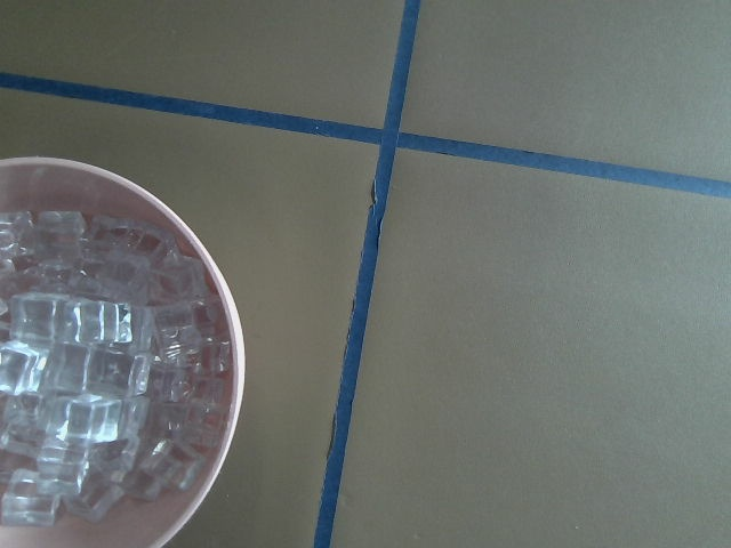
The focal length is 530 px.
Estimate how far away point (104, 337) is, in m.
0.28
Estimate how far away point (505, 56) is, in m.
0.34
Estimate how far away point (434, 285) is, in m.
0.33
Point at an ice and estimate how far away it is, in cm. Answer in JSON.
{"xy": [26, 507], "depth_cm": 27.9}
